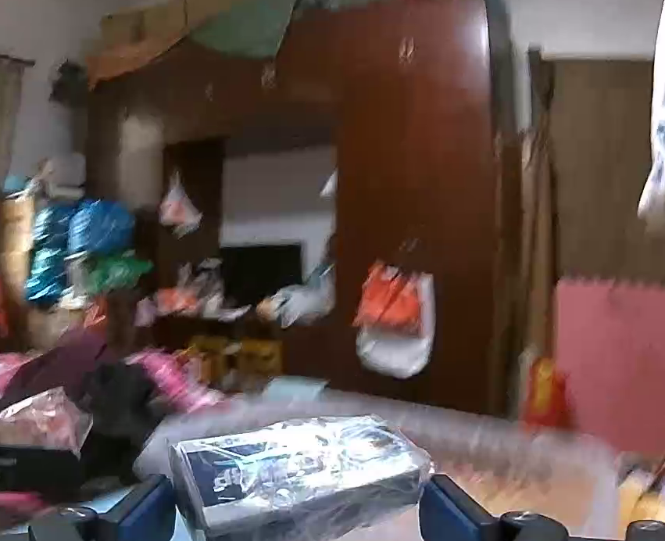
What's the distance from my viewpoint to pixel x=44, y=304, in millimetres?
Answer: It's about 3286 mm away.
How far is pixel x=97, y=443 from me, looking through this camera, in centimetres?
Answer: 107.4 cm or so.
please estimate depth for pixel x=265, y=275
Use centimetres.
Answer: It's about 330.8 cm away.
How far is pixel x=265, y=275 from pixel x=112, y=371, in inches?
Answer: Just about 78.7 in.
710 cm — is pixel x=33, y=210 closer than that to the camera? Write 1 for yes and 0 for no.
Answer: 1
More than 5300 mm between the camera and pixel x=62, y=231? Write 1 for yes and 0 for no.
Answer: 0
